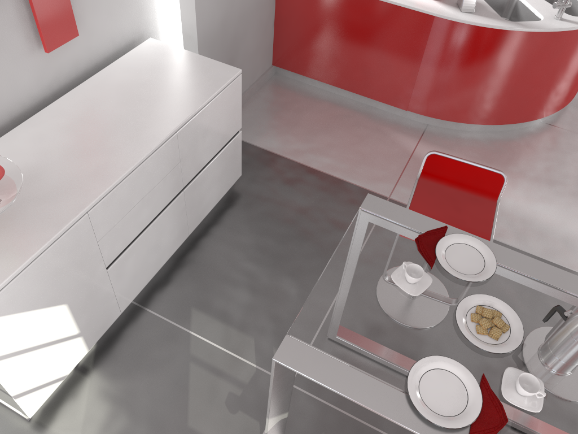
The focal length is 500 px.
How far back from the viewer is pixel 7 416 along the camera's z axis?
7.44 ft

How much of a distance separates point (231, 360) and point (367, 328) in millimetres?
1163

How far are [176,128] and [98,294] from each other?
84 centimetres

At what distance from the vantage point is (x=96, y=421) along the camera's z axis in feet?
7.48

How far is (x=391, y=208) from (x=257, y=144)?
192 centimetres

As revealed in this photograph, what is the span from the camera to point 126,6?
271 centimetres

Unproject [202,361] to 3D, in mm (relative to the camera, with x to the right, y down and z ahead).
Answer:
(-434, 726, 2509)

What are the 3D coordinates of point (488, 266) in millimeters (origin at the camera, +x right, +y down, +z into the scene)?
(699, 173, 1754)

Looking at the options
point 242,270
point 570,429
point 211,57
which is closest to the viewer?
point 570,429

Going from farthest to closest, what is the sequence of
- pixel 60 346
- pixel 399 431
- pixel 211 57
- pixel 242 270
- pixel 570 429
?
pixel 211 57, pixel 242 270, pixel 399 431, pixel 60 346, pixel 570 429

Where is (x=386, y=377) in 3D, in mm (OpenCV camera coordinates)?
(286, 467, 1461)

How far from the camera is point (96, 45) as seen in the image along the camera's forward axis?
8.62ft

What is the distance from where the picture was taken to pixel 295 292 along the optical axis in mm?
2827

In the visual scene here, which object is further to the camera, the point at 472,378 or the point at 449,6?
the point at 449,6

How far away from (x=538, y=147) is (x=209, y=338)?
2919 millimetres

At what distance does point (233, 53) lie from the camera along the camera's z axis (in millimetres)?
3556

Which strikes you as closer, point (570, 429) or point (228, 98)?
point (570, 429)

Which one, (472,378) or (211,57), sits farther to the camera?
(211,57)

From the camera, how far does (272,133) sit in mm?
3770

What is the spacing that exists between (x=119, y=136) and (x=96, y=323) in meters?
0.89

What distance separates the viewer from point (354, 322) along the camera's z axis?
158 centimetres

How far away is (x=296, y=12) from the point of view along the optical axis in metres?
3.82

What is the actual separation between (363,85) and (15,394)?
3119mm
